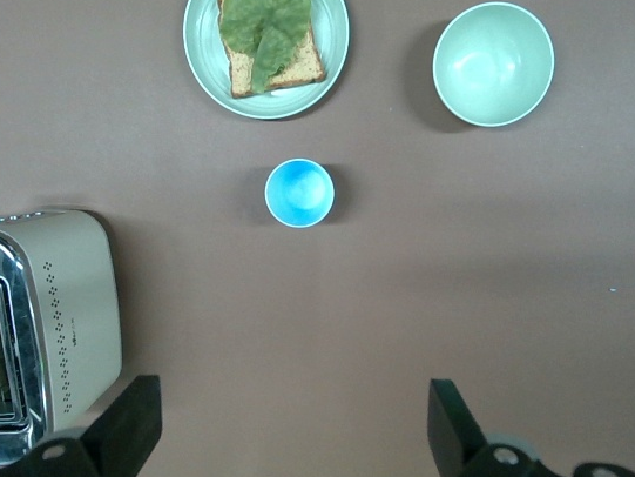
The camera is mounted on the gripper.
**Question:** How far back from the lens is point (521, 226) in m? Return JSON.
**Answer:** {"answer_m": 0.584}

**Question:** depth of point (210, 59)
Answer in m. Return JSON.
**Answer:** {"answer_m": 0.560}

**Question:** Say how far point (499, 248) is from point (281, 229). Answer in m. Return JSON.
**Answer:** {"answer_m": 0.287}

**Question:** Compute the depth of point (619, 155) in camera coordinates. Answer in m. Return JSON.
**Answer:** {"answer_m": 0.564}

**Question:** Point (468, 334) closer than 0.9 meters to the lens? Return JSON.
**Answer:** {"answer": true}

